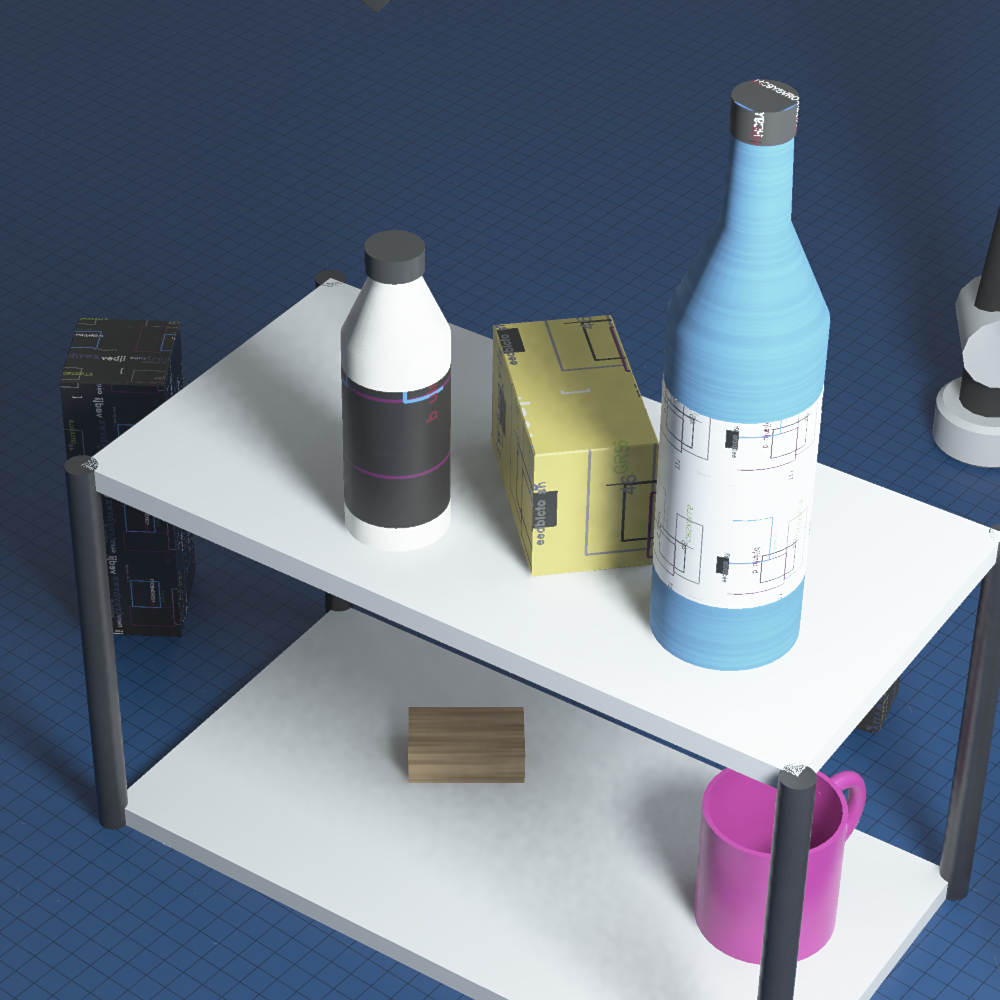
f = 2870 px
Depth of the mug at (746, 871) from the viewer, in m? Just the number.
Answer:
1.56
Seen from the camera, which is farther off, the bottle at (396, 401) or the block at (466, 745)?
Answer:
block
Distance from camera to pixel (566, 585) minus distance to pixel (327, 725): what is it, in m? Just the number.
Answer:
-0.28
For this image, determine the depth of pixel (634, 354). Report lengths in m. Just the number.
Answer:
2.11
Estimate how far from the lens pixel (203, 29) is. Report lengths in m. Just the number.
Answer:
2.50
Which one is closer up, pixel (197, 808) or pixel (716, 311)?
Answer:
pixel (716, 311)
